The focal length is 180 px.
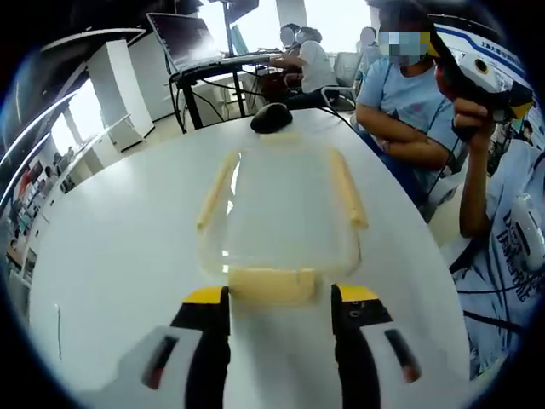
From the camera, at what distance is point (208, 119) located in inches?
80.31

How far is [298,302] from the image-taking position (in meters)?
0.117

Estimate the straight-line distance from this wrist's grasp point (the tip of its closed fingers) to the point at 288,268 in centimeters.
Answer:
1.6

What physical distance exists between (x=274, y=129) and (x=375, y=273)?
268mm

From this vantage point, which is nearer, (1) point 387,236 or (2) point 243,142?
(1) point 387,236

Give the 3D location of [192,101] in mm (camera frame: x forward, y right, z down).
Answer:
(515, -300, -363)

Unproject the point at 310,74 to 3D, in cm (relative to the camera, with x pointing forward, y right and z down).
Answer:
(119.5, 27.8, -107.4)

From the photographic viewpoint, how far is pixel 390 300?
0.104 metres

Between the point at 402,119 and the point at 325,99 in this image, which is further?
the point at 325,99

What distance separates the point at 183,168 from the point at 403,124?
584 mm

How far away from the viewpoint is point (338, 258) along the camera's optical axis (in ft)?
0.449

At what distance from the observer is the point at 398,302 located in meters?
0.101

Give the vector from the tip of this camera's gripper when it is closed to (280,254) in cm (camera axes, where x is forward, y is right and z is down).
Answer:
(2.1, 0.6, -0.8)

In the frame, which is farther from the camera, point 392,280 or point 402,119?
point 402,119

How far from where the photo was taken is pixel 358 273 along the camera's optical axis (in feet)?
0.411

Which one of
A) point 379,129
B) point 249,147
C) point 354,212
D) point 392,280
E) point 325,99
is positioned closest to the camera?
point 392,280

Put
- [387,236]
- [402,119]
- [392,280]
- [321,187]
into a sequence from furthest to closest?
[402,119], [321,187], [387,236], [392,280]

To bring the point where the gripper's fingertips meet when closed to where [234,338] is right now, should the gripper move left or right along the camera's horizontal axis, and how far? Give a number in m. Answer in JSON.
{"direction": "left", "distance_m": 0.028}

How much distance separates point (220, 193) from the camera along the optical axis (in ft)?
0.674

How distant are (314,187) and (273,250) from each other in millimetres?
85

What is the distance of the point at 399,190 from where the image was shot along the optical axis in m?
0.176

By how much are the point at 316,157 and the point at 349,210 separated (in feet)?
0.320

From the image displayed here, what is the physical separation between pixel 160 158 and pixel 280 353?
1.241ft

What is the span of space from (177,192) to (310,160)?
18.4 centimetres

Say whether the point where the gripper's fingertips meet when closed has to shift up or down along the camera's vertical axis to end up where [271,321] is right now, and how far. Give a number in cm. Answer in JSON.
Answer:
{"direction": "down", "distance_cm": 3.5}

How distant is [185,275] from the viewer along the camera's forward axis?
0.454ft

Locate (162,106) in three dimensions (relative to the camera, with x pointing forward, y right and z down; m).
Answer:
(3.095, -2.673, -2.249)
